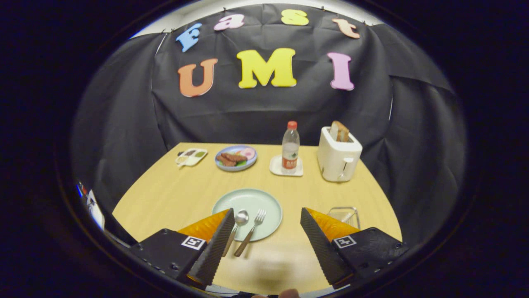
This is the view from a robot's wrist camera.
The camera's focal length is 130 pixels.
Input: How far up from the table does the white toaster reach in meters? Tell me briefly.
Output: As it sits, the white toaster is 0.169 m tall.
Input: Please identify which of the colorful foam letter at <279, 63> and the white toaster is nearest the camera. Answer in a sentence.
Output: Checking the colorful foam letter at <279, 63> against the white toaster, the one with less depth is the white toaster.
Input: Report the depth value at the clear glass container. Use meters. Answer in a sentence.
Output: The clear glass container appears at a camera distance of 0.302 m.
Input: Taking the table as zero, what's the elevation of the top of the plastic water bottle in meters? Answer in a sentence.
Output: Measured up from the table, the highest point of the plastic water bottle is at 0.226 m.
